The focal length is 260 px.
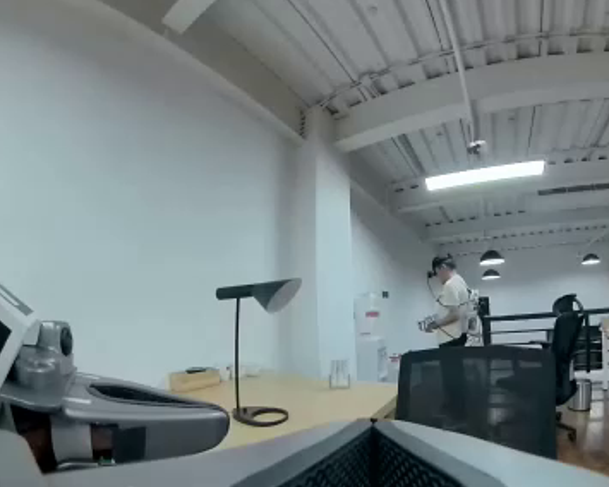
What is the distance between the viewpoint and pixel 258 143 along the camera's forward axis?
2.022 meters

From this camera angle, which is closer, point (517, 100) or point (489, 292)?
point (517, 100)

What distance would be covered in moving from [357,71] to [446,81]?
2.362 ft

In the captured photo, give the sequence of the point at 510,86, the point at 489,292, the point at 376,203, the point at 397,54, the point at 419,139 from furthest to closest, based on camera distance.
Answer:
the point at 489,292
the point at 376,203
the point at 419,139
the point at 397,54
the point at 510,86

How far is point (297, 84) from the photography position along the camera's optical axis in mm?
2170

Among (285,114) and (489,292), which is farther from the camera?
(489,292)

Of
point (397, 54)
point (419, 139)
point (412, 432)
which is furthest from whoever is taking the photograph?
point (419, 139)

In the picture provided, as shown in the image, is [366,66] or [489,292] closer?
[366,66]

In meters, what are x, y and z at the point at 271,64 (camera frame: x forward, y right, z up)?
(1.967, -0.317, 1.409)

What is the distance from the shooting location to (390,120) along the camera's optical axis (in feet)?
6.658

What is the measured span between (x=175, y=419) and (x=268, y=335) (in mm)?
1721

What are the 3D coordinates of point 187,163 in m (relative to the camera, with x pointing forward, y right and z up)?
(1.559, -0.693, 0.473)

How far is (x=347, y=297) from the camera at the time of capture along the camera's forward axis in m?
2.119

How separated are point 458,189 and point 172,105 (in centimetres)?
342.6

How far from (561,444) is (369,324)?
200.3 centimetres

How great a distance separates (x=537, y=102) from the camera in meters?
1.406

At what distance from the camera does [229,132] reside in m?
1.817

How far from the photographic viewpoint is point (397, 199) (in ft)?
12.623

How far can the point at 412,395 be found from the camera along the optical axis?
65.5 cm

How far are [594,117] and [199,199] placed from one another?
368.5 centimetres

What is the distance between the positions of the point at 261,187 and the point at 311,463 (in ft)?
6.567

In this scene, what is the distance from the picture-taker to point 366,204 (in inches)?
128.89

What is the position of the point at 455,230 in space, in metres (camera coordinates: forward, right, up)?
(4.399, 2.819, 0.332)
